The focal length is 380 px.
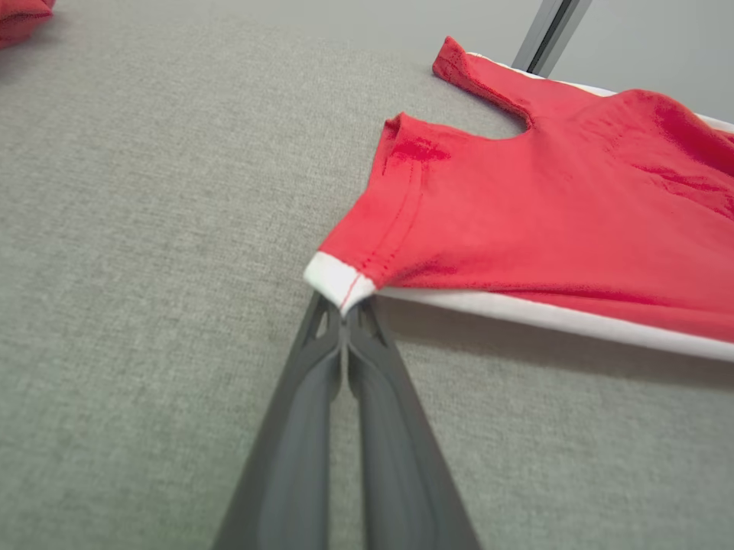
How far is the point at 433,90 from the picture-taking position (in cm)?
26.5

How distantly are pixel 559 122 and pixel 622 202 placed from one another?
0.08 m

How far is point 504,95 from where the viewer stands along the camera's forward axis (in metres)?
0.26

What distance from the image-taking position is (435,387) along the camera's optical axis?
122 mm

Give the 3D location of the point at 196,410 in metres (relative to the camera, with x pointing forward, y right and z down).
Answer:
(0.103, -0.048, 0.038)

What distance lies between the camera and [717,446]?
0.13 metres

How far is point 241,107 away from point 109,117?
64mm

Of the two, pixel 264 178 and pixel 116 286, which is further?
pixel 264 178

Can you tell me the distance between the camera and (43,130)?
0.16 meters

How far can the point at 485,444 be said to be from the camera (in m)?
0.12

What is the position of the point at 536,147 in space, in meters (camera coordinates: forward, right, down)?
(0.220, 0.099, -0.075)

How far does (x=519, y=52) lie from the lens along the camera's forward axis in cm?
61.9

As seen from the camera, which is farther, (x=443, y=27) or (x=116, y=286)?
(x=443, y=27)

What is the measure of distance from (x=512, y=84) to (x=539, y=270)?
0.665 ft

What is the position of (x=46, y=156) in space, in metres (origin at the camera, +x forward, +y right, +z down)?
(0.146, -0.135, -0.050)

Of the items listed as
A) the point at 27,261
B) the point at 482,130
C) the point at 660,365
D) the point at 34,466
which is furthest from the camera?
the point at 482,130

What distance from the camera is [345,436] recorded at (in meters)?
0.11

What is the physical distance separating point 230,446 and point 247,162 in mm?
121

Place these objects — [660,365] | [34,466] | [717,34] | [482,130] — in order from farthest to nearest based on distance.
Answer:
[717,34] → [482,130] → [660,365] → [34,466]

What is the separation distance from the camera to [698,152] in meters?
0.26

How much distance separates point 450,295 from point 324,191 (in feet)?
0.25

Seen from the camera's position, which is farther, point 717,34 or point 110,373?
point 717,34

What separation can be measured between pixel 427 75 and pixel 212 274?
0.796 ft
